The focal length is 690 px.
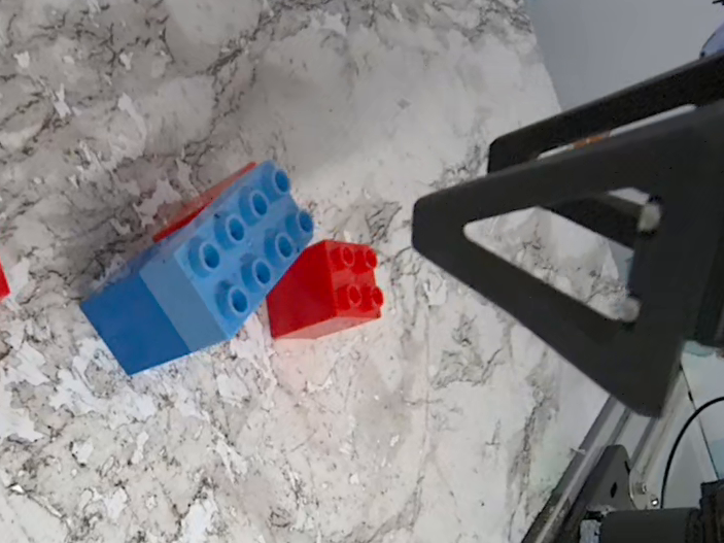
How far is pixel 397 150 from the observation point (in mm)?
455

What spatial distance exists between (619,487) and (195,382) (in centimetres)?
38.5

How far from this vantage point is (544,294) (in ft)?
0.63

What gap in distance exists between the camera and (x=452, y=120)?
20.60 inches

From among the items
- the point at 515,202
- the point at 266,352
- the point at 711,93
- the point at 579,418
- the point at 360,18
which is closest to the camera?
the point at 515,202

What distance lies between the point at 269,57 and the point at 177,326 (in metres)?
0.19

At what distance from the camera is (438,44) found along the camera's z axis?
20.97 inches

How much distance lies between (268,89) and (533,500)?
0.30m

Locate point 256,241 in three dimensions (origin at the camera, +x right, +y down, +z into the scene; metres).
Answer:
(-0.035, -0.009, 0.232)

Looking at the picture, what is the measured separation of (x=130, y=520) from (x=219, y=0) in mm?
239

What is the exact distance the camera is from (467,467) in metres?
0.43

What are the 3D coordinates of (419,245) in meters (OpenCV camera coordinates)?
(0.013, -0.005, 0.204)

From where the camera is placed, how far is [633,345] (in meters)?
0.18

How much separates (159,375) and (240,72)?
157 millimetres

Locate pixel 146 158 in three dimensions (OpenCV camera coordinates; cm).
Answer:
(-9.0, -4.5, 28.7)

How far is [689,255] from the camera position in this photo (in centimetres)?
17.4

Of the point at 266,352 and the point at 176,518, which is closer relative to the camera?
the point at 176,518

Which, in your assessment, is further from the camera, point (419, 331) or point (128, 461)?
point (419, 331)

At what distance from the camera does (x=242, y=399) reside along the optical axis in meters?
0.30

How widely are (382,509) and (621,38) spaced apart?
1.682 ft

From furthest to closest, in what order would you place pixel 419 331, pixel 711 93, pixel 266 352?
pixel 419 331 → pixel 266 352 → pixel 711 93

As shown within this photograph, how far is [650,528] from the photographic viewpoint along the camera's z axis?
46.6cm
